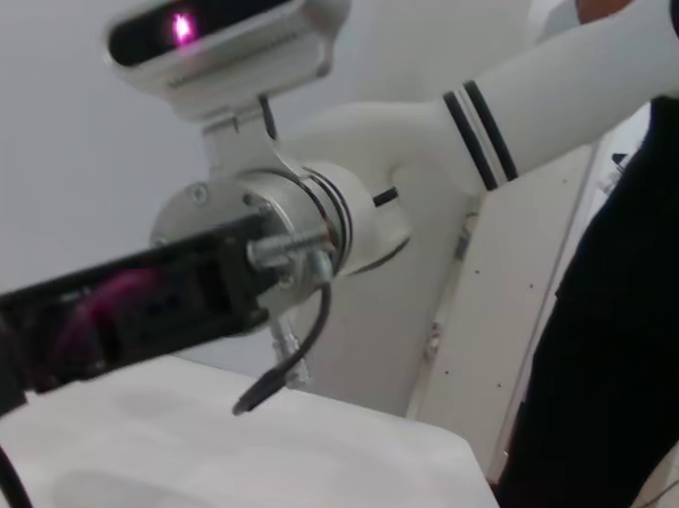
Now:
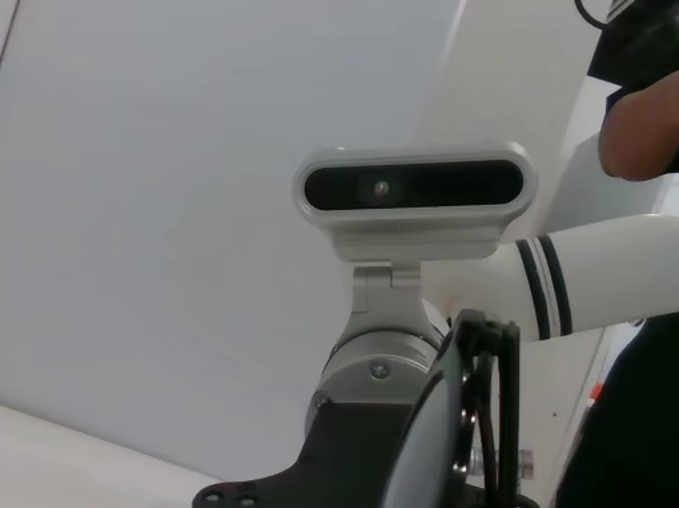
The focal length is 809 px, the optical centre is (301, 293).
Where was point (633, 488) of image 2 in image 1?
[604, 347]
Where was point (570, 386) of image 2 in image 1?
[547, 258]
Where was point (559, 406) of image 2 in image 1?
[537, 278]
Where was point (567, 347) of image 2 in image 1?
[543, 220]
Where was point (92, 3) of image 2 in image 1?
out of view
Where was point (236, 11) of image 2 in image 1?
out of view
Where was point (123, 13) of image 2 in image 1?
out of view
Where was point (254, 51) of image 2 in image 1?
out of view
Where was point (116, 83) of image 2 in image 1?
out of view
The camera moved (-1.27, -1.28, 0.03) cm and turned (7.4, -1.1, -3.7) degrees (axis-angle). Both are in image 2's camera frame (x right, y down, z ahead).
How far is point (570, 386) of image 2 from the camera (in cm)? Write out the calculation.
In image 1: (547, 258)
Lens distortion: small
Corrected for the turn = (547, 258) rotated by (-7.4, 1.1, 3.7) degrees = (563, 379)
Disparity in x = 563 − 570 = -7 px, too small to triangulate
Estimated depth ≈ 173.6 cm
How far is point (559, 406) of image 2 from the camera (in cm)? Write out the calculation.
In image 1: (537, 278)
Lens distortion: small
Corrected for the turn = (537, 278) rotated by (-7.4, 1.1, 3.7) degrees = (553, 399)
Disparity in y = 399 − 406 = -7 px, too small to triangulate
Estimated depth ≈ 173.2 cm
